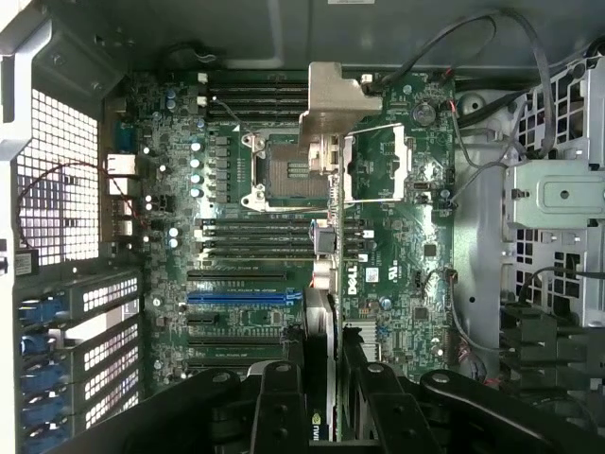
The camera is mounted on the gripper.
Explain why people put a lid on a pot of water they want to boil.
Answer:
A lid traps heat and steam, so the water boils faster.
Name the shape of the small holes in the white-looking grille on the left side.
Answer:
Small squares
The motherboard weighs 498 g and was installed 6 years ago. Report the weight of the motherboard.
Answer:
The motherboard weighs 498 g.
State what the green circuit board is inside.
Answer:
The green circuit board is inside a grey metal computer case.
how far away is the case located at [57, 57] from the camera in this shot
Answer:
22.3cm.
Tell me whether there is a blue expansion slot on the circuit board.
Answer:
Yes, there is a blue expansion slot on the board.
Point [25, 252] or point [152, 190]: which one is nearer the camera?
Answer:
Point [25, 252].
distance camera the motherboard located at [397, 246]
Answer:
34.1cm.
